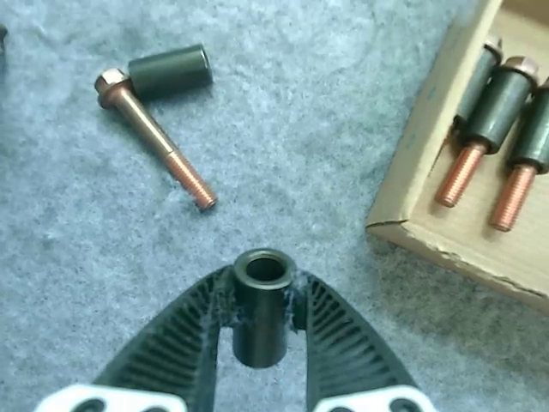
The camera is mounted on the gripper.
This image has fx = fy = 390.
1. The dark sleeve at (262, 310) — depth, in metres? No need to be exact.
0.11m.
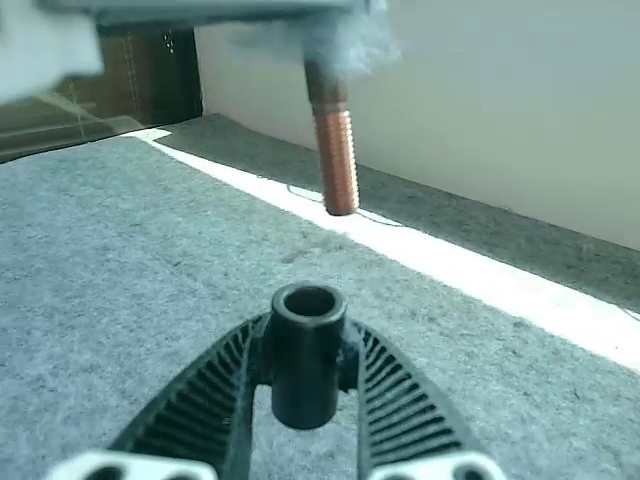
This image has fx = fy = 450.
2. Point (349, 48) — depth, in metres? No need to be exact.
0.11m.
